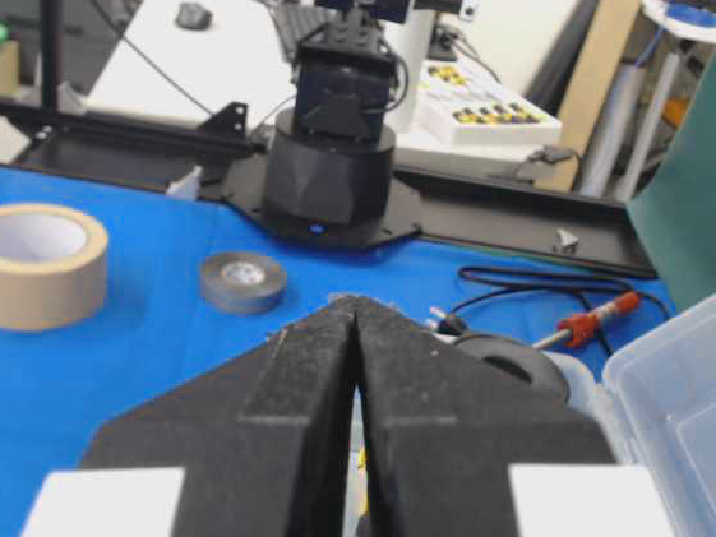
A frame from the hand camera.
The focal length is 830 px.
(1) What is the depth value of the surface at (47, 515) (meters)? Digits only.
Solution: 0.073
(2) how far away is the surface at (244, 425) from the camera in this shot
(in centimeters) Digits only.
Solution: 8.9
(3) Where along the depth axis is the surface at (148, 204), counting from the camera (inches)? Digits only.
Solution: 33.0
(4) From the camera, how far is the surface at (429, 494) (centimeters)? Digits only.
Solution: 7.8
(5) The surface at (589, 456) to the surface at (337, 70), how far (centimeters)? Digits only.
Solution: 67.9
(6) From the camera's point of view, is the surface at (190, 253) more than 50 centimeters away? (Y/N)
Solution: Y
